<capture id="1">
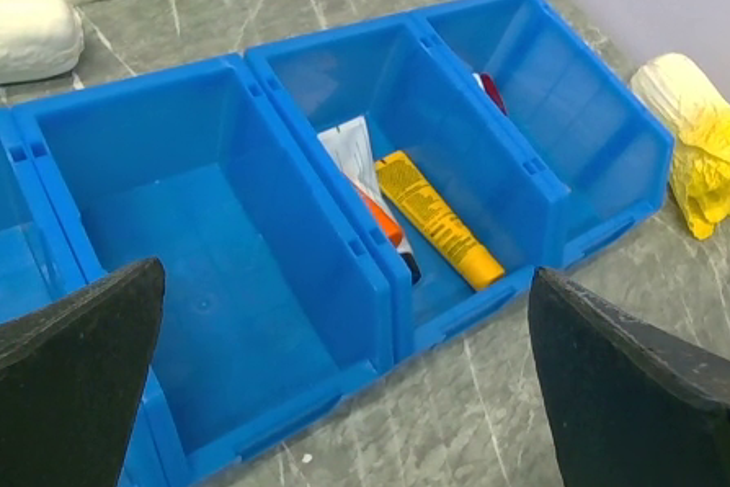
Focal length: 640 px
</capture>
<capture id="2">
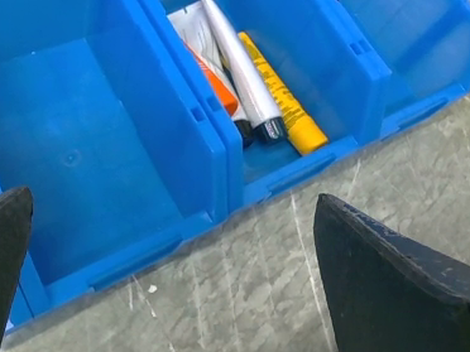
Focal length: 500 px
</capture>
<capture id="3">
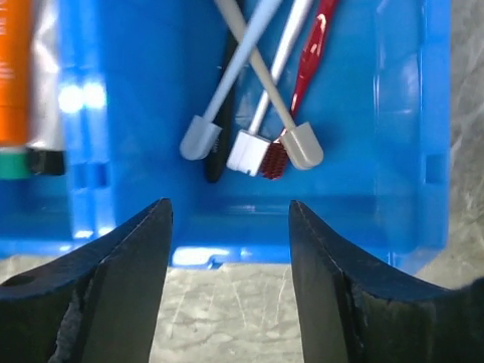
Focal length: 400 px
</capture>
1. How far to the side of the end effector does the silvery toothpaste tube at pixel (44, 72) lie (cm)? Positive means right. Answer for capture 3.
-13.1
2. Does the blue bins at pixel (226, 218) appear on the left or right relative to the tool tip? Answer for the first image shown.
left
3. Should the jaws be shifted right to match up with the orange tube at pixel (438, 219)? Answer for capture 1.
yes
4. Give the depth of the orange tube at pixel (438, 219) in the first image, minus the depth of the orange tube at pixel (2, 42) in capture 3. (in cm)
27.7
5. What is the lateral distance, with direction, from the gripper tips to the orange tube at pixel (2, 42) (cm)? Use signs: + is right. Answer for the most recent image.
-15.4
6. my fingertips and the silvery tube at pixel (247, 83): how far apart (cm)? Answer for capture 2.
31.6
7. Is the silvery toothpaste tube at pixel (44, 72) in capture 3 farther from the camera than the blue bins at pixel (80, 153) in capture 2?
no
